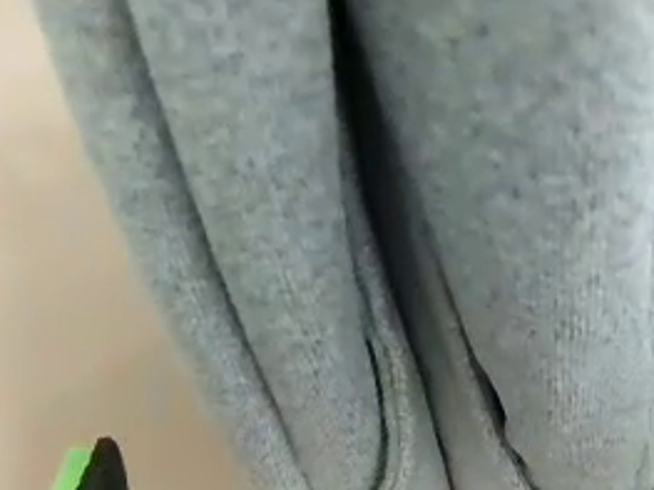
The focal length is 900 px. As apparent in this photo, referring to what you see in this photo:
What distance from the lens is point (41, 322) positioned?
444 millimetres

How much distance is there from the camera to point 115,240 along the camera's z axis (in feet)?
1.586

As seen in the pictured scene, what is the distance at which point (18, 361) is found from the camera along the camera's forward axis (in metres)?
0.429

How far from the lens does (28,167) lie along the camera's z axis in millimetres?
490

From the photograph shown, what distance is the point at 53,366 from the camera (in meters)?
0.434

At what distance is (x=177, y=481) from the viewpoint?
0.423 meters
